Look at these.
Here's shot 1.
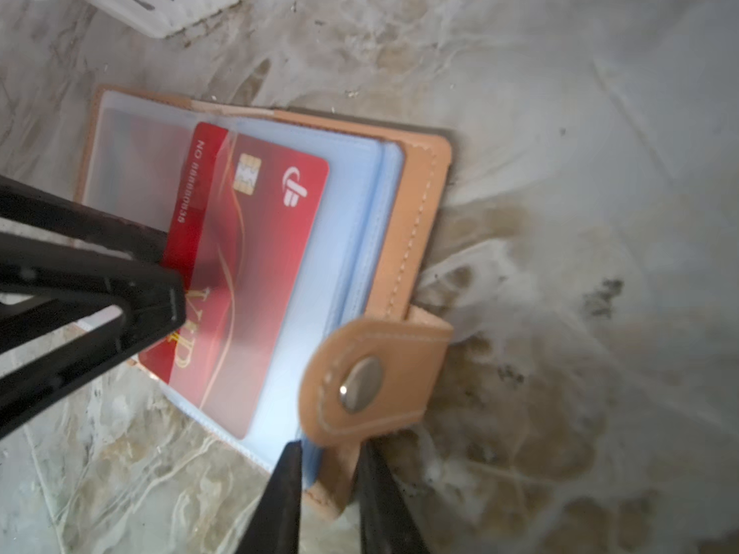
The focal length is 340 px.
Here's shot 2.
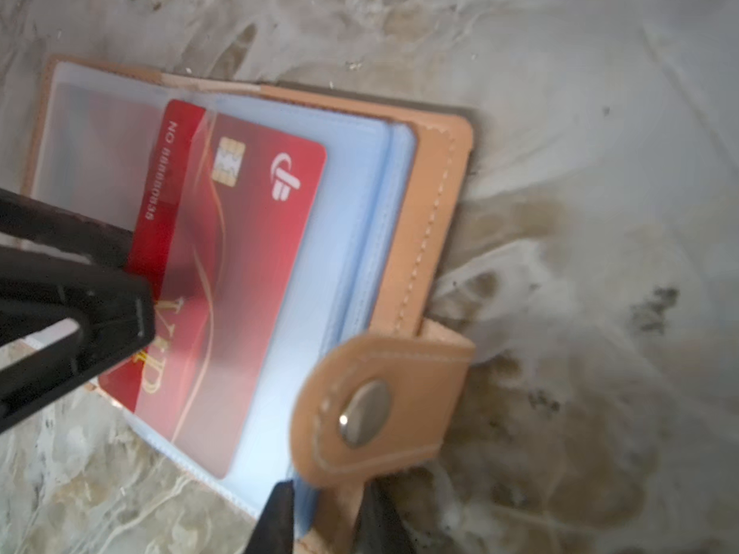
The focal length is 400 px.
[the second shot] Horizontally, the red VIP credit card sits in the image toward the left.
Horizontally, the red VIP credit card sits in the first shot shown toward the left.
